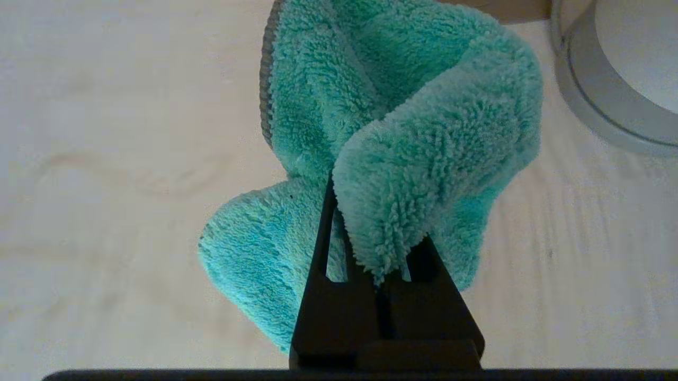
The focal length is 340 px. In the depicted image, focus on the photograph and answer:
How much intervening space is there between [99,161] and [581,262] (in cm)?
38.6

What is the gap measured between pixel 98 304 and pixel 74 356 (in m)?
0.041

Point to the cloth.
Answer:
[412,133]

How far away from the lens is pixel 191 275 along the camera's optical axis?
10.25 inches

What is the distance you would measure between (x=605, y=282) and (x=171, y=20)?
414 mm

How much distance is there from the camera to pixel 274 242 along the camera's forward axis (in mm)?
128

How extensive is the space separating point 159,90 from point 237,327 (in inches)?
8.50

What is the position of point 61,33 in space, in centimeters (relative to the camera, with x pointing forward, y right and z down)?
(32.5, -26.9, -15.3)

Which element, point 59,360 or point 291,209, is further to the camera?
point 59,360

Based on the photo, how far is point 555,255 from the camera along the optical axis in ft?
0.765

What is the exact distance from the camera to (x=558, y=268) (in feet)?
0.760

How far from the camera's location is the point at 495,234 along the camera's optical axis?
239 millimetres

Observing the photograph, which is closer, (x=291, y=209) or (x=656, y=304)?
(x=291, y=209)

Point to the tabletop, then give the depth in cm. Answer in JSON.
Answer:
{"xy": [105, 158], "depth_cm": 29.3}

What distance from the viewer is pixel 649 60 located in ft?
0.612

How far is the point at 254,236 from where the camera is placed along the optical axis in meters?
0.127

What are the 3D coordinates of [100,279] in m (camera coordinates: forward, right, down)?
(0.267, -0.190, 0.070)

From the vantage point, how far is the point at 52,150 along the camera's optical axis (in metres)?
0.300
